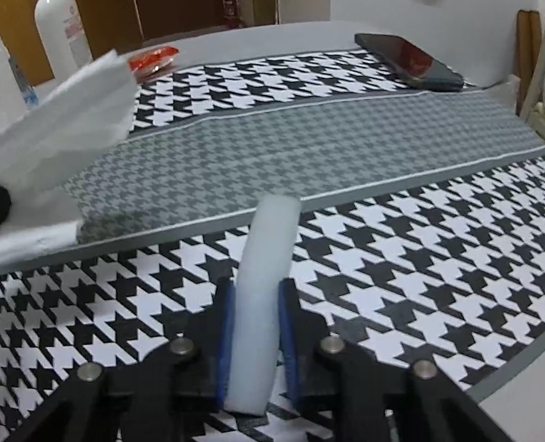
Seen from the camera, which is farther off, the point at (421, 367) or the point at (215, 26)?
the point at (215, 26)
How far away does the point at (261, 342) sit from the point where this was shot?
113 millimeters
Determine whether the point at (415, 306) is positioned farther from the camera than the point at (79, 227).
yes
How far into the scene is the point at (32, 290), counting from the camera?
134 millimeters
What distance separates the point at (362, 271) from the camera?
140 millimeters
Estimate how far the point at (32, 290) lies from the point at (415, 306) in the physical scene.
204 millimeters
